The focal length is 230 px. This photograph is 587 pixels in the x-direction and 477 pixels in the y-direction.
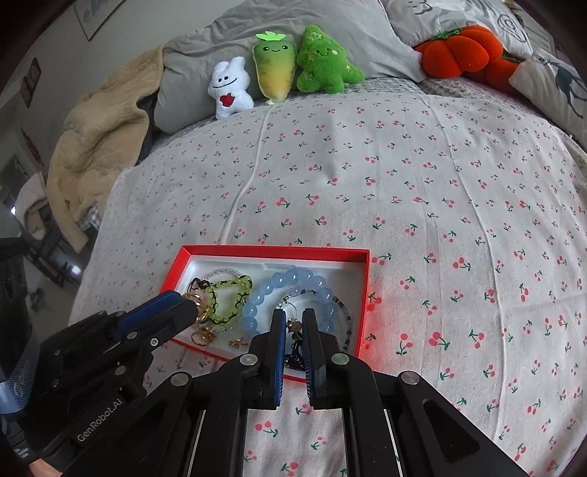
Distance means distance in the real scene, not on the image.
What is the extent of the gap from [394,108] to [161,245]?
42.6 cm

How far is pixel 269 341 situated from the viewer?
3.55 inches

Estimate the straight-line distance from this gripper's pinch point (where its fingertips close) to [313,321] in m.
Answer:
0.03

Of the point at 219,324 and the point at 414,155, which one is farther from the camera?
the point at 414,155

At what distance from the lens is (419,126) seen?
0.844 ft

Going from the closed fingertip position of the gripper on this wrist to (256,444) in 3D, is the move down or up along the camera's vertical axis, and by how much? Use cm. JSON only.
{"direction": "down", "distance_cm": 11.6}

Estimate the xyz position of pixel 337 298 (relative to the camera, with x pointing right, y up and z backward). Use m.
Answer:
(0.030, -0.028, -0.155)

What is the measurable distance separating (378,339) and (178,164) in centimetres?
47.0

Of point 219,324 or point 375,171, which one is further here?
point 375,171

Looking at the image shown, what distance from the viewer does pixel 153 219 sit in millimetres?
349

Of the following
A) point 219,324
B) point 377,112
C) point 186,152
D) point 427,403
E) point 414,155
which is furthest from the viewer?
point 186,152

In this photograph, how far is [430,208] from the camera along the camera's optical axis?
8.02 inches

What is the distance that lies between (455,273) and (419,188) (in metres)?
0.12

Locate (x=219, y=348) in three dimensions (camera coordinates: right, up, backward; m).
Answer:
(-0.057, -0.069, -0.156)

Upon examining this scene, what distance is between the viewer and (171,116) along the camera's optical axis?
1.910 feet

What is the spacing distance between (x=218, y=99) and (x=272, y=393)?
0.64 metres

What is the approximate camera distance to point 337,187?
9.96 inches

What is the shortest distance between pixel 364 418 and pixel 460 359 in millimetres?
135

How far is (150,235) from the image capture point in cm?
33.0

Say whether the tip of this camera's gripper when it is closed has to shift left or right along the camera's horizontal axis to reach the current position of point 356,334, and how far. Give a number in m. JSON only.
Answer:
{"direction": "right", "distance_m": 0.038}

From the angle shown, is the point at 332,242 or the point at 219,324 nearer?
the point at 219,324

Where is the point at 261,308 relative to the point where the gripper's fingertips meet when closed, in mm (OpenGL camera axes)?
(-26, -2, -39)

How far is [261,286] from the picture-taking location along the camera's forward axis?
0.565 feet

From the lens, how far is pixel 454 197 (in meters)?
0.21

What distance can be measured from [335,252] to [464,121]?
34.2 centimetres

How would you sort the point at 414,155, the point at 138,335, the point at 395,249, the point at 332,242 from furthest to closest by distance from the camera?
1. the point at 414,155
2. the point at 332,242
3. the point at 395,249
4. the point at 138,335

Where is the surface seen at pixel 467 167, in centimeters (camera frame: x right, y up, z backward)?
(23.2, 12.2, -22.0)
